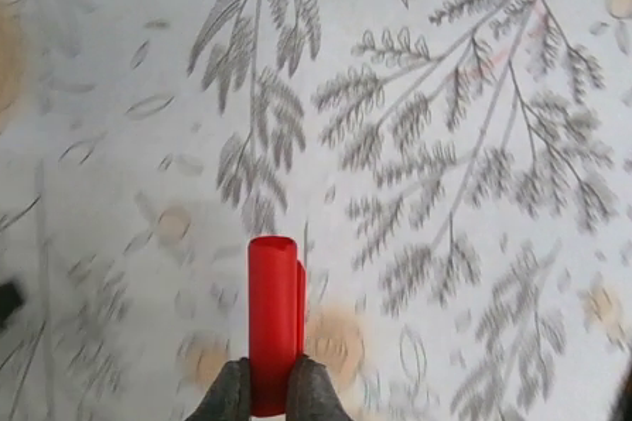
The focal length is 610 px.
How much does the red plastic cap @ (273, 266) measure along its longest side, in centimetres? 3.8 centimetres.
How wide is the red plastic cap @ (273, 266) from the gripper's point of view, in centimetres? 1.2 centimetres.
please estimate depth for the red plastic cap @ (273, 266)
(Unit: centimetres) 13.0 centimetres.
